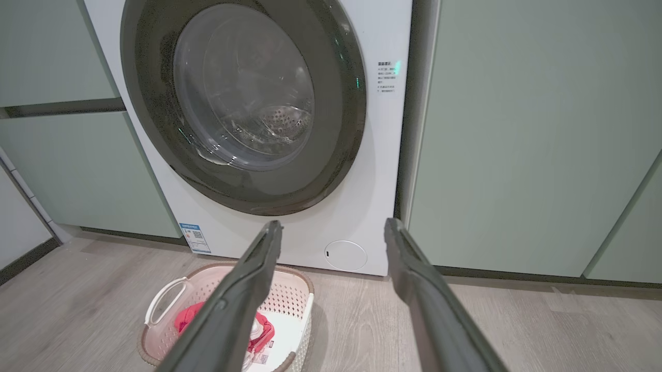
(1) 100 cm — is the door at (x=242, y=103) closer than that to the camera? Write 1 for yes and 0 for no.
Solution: 1
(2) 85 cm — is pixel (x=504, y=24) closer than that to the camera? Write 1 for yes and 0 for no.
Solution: 1
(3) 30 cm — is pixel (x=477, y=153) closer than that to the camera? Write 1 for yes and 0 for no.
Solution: 0
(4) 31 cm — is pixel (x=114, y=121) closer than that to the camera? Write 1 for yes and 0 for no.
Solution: 0
